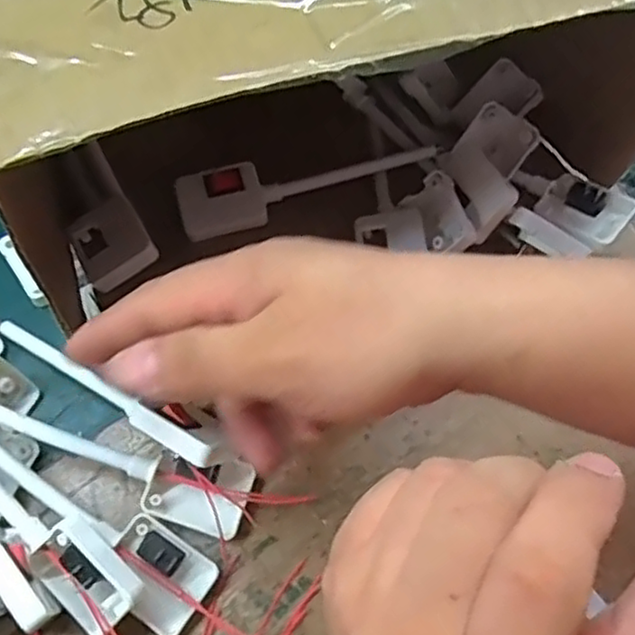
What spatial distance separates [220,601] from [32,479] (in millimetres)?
103

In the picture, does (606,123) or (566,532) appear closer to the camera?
(566,532)

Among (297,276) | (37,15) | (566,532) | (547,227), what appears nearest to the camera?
(566,532)

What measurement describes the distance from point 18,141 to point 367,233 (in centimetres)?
20.4

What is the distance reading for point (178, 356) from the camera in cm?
22.3

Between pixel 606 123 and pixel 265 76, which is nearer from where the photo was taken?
pixel 265 76

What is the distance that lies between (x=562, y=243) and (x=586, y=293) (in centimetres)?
15.7

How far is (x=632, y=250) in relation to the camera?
0.407m

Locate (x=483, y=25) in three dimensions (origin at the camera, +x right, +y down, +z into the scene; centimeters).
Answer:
(6.0, -10.5, 24.4)

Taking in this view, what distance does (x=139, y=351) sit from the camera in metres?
0.231

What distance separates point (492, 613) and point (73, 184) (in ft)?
1.060

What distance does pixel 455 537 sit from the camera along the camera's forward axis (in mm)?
173

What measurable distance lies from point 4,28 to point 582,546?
24.0 cm

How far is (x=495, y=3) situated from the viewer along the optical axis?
0.820ft

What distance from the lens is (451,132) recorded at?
1.400 ft

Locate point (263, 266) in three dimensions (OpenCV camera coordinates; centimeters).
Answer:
(-1.8, -1.7, 22.5)

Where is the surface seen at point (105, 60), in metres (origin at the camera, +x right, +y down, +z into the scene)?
(-0.072, -0.087, 0.229)

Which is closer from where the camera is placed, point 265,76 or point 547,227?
point 265,76

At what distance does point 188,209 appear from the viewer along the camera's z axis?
0.376 meters

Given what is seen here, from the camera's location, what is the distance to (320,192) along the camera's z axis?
0.397 meters

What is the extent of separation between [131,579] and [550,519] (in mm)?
193

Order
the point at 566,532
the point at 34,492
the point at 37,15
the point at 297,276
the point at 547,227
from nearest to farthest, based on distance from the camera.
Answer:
the point at 566,532, the point at 297,276, the point at 37,15, the point at 34,492, the point at 547,227

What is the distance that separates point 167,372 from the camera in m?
0.226
